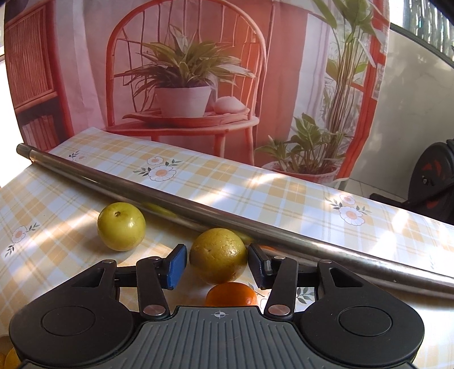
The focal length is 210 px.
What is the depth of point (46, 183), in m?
0.270
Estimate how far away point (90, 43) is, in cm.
33.4
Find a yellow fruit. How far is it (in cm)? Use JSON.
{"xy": [218, 254], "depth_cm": 14.6}
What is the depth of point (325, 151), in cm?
67.8
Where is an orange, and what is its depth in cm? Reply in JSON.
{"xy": [230, 293], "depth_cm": 13.1}
